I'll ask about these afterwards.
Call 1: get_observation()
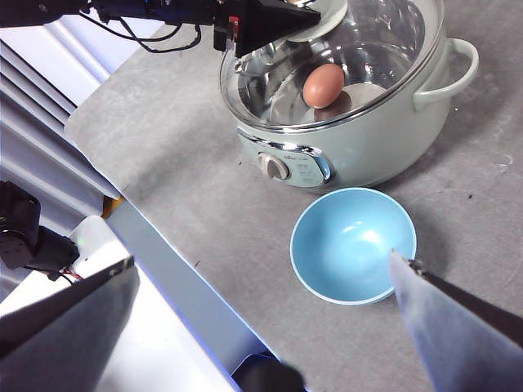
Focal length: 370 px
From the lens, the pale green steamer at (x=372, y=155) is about 36.1cm away.
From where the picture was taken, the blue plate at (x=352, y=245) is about 39.8cm away.
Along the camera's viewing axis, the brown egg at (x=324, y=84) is 43.0cm out.
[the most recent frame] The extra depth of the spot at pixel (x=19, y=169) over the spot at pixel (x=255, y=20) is 96.4cm.
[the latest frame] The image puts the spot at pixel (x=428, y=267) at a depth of 36.7cm.
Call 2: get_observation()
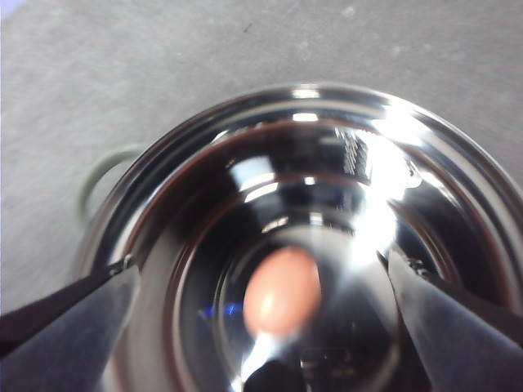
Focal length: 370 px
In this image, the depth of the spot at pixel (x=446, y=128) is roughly 19.2cm.
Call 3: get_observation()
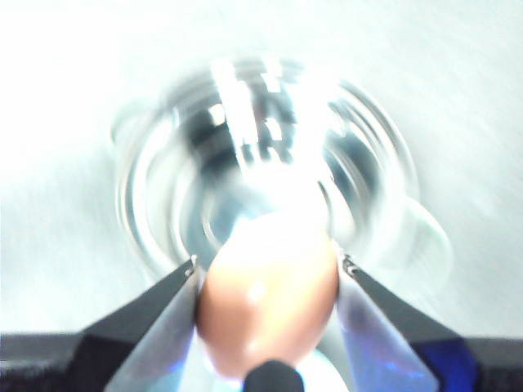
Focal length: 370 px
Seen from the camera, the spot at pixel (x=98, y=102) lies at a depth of 49.2cm.
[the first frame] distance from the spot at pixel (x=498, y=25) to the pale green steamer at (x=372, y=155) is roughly 29.3cm
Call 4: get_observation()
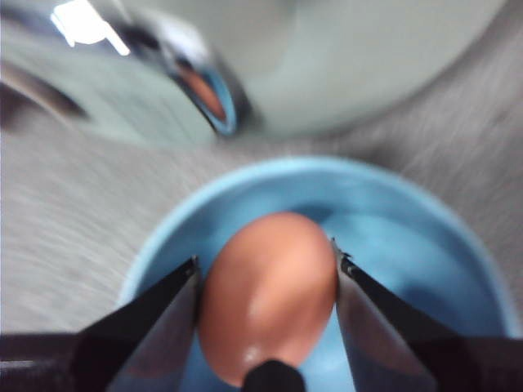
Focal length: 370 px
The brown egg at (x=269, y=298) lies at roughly 10.4cm from the camera.
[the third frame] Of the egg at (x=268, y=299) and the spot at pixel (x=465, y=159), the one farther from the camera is the spot at pixel (x=465, y=159).
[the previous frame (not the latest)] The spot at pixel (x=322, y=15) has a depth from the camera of 53.3cm.
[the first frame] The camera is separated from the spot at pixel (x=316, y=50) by 45.9cm.
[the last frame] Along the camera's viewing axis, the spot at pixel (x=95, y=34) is 6.2cm out.
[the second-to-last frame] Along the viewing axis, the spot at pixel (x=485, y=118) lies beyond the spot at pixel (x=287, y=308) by 35.2cm.
